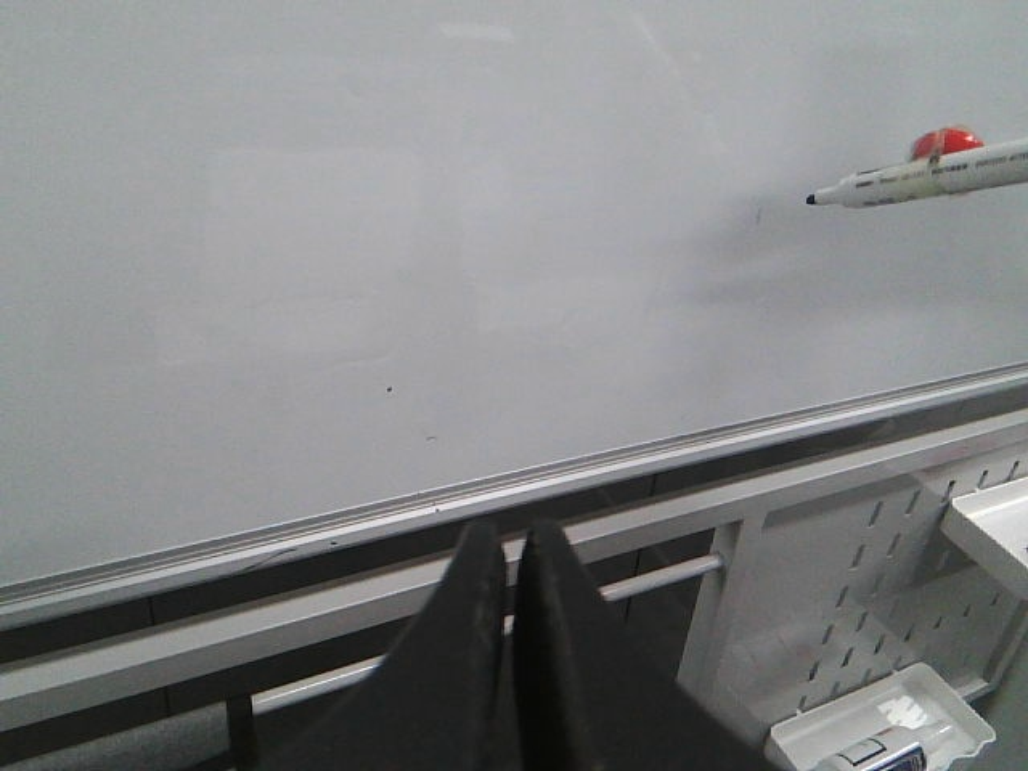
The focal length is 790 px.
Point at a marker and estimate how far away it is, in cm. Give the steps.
Location: (993, 164)
Opposite edges: (915, 159), (922, 198)
Size in pixels = sqrt((922 - 915)^2 + (198 - 159)^2) = 40 px
Real size: about 1.5 cm
Distance = focal length * real size / size in pixels = 790 * 1.5 / 40 = 29.6 cm
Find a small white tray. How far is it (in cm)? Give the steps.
Location: (911, 697)
Opposite edges: (795, 717), (979, 717)
Size in pixels = 979 - 795 = 184 px
Real size: about 17.1 cm
Distance = focal length * real size / size in pixels = 790 * 17.1 / 184 = 73.4 cm
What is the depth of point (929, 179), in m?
0.30
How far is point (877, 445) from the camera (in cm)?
54.5
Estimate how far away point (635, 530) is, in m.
0.45
